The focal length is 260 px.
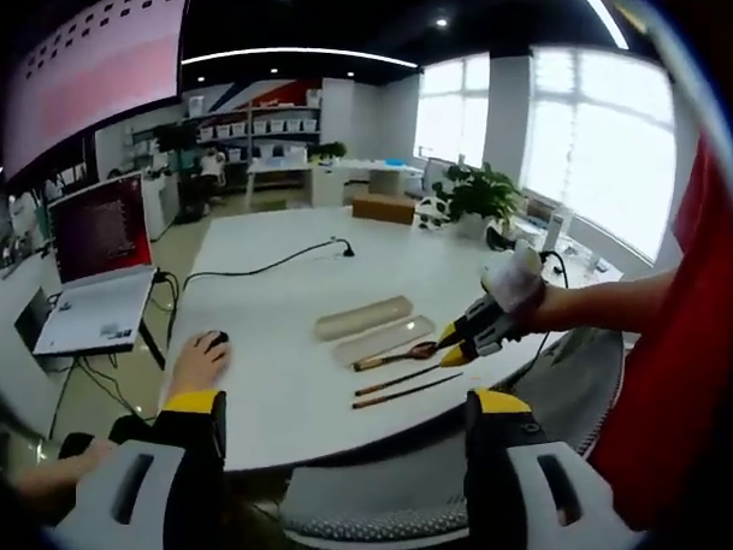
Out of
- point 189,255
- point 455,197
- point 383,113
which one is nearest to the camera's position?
point 455,197

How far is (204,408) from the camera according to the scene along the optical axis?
3.07 inches

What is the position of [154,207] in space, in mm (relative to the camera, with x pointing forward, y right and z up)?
(2587, -2979, 970)

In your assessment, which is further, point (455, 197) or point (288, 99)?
point (288, 99)

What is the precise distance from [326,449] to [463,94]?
14.500 feet

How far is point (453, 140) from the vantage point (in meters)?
3.54

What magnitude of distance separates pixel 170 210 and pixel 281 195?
200.4cm

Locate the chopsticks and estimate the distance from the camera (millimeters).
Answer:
(382,400), 401 millimeters

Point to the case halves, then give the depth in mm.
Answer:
(368, 323), 559 mm

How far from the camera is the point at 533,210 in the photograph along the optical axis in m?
1.69

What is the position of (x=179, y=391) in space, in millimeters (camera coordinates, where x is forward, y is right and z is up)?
(304, -305, -192)

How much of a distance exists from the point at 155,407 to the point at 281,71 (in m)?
6.38

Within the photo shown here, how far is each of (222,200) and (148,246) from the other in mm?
4215

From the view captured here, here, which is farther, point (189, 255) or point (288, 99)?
point (288, 99)

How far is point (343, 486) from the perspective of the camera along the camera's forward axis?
0.26 m

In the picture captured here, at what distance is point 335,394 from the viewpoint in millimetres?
406

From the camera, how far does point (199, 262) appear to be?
29.16 inches

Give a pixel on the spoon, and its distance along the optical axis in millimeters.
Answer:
(395,356), 488 millimeters

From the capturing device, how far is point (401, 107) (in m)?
4.68

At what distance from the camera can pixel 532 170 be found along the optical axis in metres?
2.29
